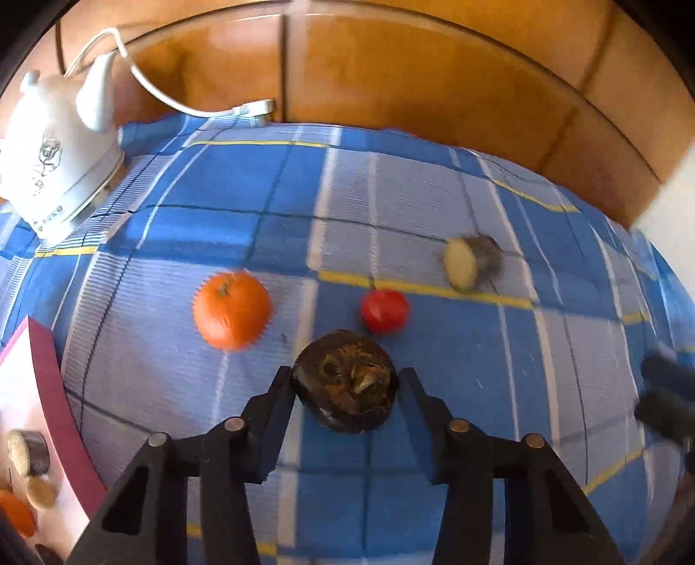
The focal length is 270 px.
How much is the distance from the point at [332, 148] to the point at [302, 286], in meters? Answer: About 0.163 meters
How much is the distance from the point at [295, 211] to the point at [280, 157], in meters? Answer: About 0.079 meters
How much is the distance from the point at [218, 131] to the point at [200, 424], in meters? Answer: About 0.302 meters
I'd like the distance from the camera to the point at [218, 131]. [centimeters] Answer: About 23.9 centimeters
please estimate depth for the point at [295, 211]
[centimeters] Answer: About 18.5 centimeters
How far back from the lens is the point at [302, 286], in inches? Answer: About 6.2 inches
